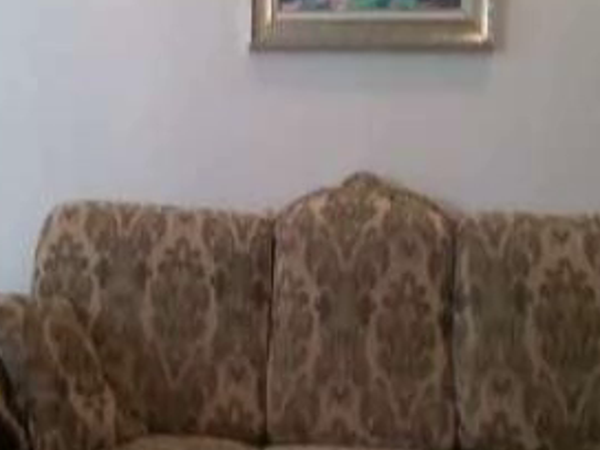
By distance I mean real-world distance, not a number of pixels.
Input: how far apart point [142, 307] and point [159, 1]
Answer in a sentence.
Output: The straight-line distance between point [142, 307] and point [159, 1] is 0.83 m.
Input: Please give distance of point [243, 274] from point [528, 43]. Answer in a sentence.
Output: The Euclidean distance from point [243, 274] to point [528, 43] measures 1.05 m.
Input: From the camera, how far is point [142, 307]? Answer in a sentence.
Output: Point [142, 307] is at a depth of 2.06 m.
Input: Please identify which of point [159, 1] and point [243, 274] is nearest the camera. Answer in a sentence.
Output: In this photo, of point [159, 1] and point [243, 274], the one closer to the camera is point [243, 274].
